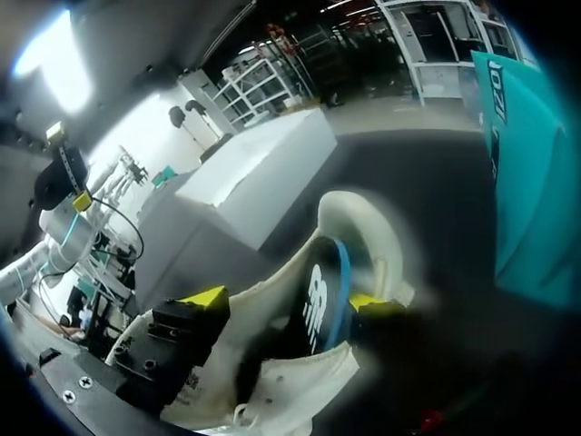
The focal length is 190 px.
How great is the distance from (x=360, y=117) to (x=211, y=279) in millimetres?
2668

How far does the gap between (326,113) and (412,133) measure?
3.172 m

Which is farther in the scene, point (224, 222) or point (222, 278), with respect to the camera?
point (222, 278)

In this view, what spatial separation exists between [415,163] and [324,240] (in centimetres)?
23.0

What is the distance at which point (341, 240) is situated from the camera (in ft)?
0.379

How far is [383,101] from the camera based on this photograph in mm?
2212

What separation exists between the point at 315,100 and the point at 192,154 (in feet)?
9.912

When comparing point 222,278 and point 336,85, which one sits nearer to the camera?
point 222,278

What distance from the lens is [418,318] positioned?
123mm

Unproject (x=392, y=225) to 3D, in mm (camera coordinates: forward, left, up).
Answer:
(201, -127, -8)

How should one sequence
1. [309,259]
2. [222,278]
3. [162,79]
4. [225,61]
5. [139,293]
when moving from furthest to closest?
[225,61]
[162,79]
[139,293]
[222,278]
[309,259]

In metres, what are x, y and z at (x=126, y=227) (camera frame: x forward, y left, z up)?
(3.000, 3.294, -0.175)

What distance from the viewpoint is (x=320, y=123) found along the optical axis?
1.140ft

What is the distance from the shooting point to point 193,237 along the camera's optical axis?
0.477 m

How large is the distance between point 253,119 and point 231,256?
3.780 m

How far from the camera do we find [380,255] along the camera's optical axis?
10.5 cm

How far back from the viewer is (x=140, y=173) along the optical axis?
122.1 centimetres

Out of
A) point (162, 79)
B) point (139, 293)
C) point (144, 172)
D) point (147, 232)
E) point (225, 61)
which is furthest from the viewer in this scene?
point (225, 61)

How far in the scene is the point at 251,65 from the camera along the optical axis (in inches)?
125.54

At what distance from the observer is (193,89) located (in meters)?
3.633

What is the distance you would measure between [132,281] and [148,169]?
9.080 feet

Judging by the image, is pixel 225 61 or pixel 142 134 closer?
pixel 142 134

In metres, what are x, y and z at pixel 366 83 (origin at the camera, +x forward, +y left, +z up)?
(2.968, -1.692, 2.814)
